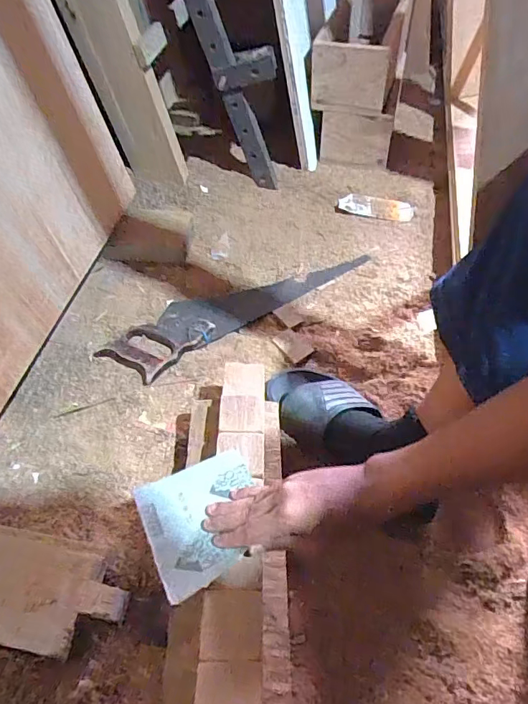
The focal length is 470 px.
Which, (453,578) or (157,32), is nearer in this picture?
(453,578)

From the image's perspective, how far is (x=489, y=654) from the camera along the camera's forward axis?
495 mm

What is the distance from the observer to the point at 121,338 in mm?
727

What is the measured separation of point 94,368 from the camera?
0.703 meters

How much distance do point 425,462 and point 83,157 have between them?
0.673m

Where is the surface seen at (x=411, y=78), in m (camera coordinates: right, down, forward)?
(0.403, -0.748, 1.296)

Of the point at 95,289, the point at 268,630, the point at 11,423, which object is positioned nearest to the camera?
the point at 268,630

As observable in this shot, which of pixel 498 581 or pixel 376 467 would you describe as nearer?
pixel 376 467

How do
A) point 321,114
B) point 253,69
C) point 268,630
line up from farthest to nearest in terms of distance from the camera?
point 321,114, point 253,69, point 268,630

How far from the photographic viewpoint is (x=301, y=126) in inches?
40.61

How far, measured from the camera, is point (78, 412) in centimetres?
66.4

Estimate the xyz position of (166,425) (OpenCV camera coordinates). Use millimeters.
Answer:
(-135, 102, 661)

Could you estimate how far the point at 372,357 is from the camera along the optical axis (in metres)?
0.735

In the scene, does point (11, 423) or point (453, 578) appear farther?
point (11, 423)

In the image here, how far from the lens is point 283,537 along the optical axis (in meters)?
0.410

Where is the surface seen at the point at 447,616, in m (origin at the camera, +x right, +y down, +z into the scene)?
(0.200, 0.289, 0.518)

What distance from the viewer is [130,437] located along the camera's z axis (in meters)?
0.648

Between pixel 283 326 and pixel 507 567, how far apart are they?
0.446m

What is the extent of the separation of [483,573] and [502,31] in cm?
53.0

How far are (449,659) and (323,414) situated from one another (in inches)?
11.22

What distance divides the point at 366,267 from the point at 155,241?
1.266ft

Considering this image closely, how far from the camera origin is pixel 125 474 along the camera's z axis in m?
0.616

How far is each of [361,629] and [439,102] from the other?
4.434 feet
